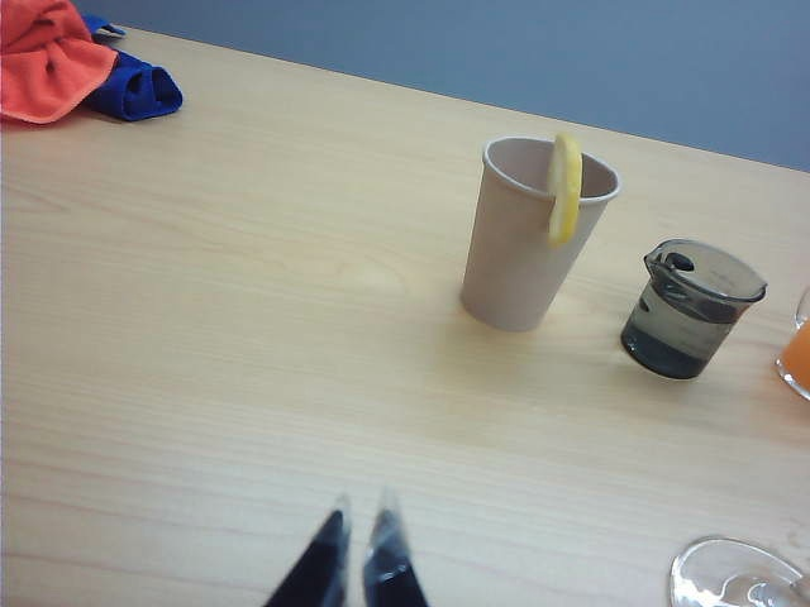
Tool tip moves 20 inches along its heading. Still short of the paper cup afterwards?
A: No
B: Yes
A
Can you confirm the paper cup lies to the right of the end effector?
A: No
B: Yes
B
